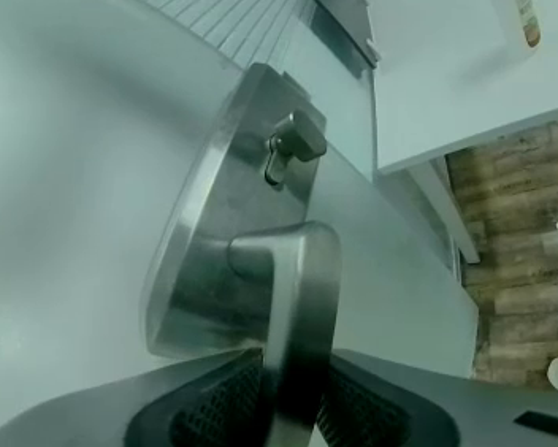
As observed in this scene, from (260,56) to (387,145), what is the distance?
28.3 centimetres

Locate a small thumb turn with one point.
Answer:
[287,146]

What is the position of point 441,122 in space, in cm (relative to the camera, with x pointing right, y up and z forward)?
(28.8, 18.2, 36.3)

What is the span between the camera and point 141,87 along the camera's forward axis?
0.636ft

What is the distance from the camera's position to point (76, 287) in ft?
0.448

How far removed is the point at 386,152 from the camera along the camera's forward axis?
1.413ft

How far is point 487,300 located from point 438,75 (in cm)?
80.4

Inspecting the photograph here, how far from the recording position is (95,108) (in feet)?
0.542

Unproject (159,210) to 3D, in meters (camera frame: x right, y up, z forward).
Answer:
(-0.101, 0.012, 0.191)

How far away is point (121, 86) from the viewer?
0.595 feet

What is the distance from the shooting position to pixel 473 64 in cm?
34.3

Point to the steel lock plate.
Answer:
(203, 246)

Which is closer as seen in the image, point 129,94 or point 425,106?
point 129,94

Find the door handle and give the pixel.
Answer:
(303, 306)

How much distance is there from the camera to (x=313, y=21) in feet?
1.576

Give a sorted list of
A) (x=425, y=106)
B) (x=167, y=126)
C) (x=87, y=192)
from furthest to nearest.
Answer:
(x=425, y=106)
(x=167, y=126)
(x=87, y=192)

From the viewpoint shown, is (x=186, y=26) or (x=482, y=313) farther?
(x=482, y=313)

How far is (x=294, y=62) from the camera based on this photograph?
15.09 inches

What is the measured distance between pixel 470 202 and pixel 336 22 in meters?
0.916

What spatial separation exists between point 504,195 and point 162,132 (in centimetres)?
119.7
